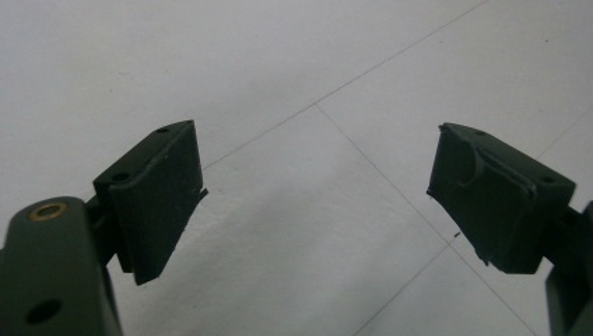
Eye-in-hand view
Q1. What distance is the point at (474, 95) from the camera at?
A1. 16.7 centimeters

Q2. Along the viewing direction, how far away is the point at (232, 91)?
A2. 16.0 centimeters

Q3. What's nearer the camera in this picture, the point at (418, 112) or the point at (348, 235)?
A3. the point at (348, 235)

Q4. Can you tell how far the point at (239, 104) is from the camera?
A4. 15.7 centimeters

